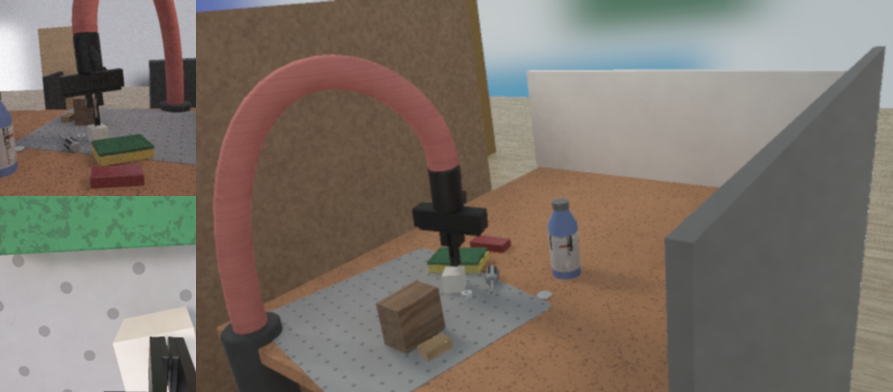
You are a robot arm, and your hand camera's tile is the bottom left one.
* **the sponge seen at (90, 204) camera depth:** 11.0 cm
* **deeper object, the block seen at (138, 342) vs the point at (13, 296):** the point at (13, 296)
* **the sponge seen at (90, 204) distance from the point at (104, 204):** 0.6 cm
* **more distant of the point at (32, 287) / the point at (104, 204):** the point at (32, 287)
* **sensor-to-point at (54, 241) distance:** 11.7 cm
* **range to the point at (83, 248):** 11.5 cm
